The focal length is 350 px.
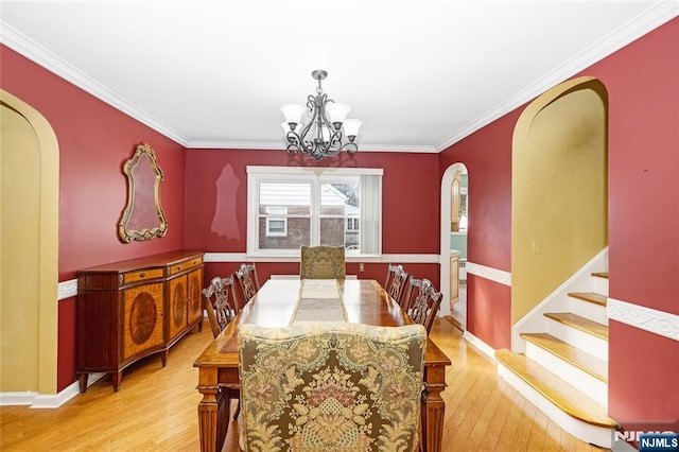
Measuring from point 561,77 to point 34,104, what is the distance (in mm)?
3861

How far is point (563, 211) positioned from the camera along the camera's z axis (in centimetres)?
346

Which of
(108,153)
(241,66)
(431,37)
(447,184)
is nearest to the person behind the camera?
(431,37)

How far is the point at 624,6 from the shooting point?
74.7 inches

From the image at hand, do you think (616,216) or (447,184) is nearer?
(616,216)

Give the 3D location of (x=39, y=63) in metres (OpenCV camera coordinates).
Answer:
(-2.11, -1.15, 2.45)

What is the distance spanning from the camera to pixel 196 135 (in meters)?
4.71

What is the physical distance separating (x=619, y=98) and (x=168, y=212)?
4696 millimetres

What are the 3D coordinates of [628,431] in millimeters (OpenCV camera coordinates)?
(1762, 1251, 2121)

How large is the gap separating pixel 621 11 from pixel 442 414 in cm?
236

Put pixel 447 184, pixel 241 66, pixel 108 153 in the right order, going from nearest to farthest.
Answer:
1. pixel 241 66
2. pixel 108 153
3. pixel 447 184

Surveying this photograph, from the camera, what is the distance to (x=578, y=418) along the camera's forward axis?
7.45ft

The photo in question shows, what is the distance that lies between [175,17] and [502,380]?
3739mm

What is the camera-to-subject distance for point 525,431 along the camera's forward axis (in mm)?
2381

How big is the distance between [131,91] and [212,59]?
1175 millimetres

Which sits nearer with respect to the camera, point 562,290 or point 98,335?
point 98,335

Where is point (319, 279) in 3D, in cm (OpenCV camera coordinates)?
(-21, 57, 373)

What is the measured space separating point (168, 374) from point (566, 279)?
13.0 feet

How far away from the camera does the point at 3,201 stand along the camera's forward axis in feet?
8.78

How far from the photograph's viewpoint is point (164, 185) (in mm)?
4445

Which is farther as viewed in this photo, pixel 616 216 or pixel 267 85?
pixel 267 85

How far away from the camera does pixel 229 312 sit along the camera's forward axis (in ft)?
7.82

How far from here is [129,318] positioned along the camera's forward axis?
9.83 ft
